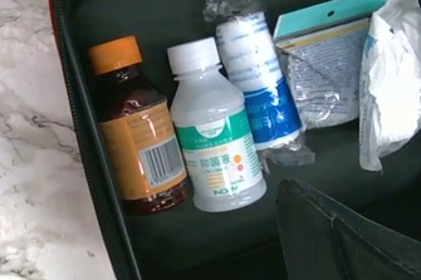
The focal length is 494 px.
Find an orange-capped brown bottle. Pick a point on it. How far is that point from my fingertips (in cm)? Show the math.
Where the fingertips would meet: pixel (132, 192), depth: about 14.9 cm
Orange-capped brown bottle: pixel (137, 137), depth: about 27.5 cm
Forward = object depth - fingertip depth = 27.5 - 14.9 = 12.6 cm
Right of the fingertips: about -0.3 cm
Down from the fingertips: about -1.5 cm
Total distance = sqrt(forward^2 + right^2 + down^2) = sqrt(12.6^2 + (-0.3)^2 + (-1.5)^2) = 12.7 cm
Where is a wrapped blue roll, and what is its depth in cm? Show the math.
Position in the image: (255, 74)
Edges: (233, 82), (280, 67)
Span in pixels = sqrt((280 - 233)^2 + (82 - 67)^2) = 49 px
Real span: about 3.0 cm
Depth = focal length * real span / span in pixels = 494 * 3.0 / 49 = 30.2 cm
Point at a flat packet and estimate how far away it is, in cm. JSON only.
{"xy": [322, 68], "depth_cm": 30.6}
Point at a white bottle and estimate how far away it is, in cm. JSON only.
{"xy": [215, 134], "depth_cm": 28.1}
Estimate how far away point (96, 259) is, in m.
0.333
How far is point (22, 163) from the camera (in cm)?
31.6
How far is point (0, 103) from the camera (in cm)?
30.8
